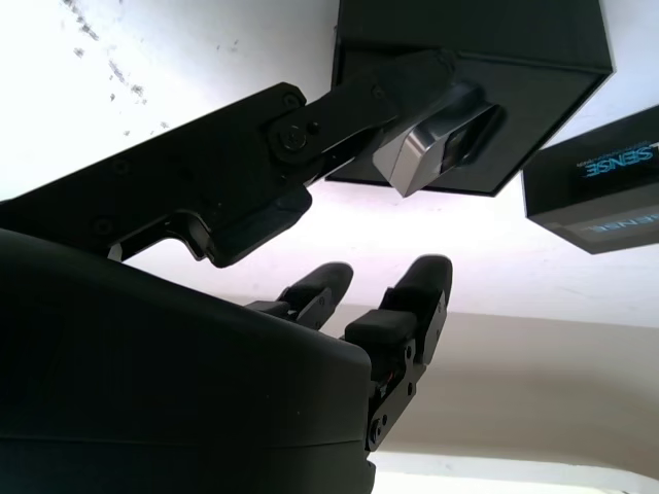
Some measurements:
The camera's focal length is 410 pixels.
Compared with the point at (x=509, y=212), is the point at (x=340, y=59) farther from the camera? (yes/no) -> no
So how far away from us is the point at (x=247, y=79) in this picture? Use a full sentence. -> Relative to the camera, the point at (x=247, y=79) sits at a depth of 18.9 centimeters.
How far into the scene is the point at (x=625, y=167), counting from the camera? Use a full sentence. -> The range from the camera to the point at (x=625, y=167) is 19.8 centimeters.
What's the depth to the point at (x=72, y=436)? Use a full sentence. -> From where the picture was taken, the point at (x=72, y=436) is about 4.8 centimeters away.
Could you estimate how far the point at (x=630, y=200) is from the camera? Use a full sentence. -> From where the picture was taken, the point at (x=630, y=200) is about 20.5 centimeters away.
Let me know the depth of the point at (x=172, y=93). Use a full sentence. -> The scene depth at the point at (x=172, y=93) is 20.1 centimeters.
